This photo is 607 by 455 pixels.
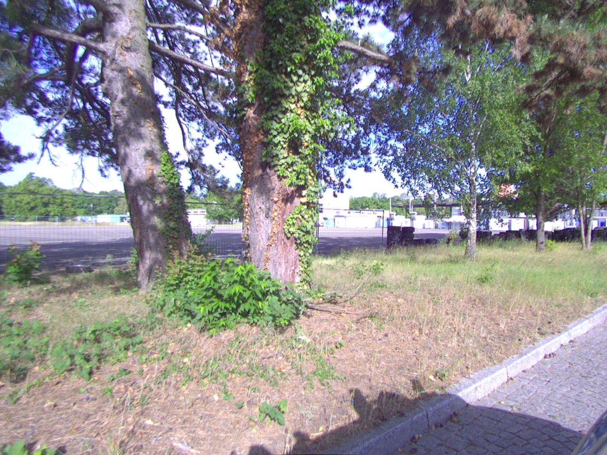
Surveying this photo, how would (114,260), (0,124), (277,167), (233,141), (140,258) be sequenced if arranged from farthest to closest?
(0,124) → (114,260) → (140,258) → (233,141) → (277,167)

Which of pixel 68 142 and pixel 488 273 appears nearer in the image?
pixel 488 273

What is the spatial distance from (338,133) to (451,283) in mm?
3712

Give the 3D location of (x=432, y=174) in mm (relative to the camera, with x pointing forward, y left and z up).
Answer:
(13231, -4596, 1801)

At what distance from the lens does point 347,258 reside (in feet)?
35.0

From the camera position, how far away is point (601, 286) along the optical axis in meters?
7.46

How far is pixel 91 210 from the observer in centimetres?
1102

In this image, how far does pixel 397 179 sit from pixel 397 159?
0.68m

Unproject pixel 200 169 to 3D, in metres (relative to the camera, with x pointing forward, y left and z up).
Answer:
(11.48, 3.12, 1.70)

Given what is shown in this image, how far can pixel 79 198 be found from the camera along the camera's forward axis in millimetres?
10765

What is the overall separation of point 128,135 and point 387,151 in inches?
291

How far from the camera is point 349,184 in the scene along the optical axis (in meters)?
13.3

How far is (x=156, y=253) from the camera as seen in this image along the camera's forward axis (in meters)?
5.70

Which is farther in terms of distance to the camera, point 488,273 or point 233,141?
point 488,273

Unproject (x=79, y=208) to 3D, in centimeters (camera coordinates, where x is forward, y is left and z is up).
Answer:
(1075, 626, 51)

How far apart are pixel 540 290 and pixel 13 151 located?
14.3 meters

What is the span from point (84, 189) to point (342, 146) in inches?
311

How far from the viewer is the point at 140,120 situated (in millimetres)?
5818

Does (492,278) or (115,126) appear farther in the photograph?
(492,278)

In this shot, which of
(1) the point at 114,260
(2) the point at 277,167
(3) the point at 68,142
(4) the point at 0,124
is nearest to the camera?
(2) the point at 277,167

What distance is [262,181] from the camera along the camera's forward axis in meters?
4.56

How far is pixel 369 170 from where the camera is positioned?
40.1 feet

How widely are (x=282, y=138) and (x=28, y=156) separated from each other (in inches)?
401
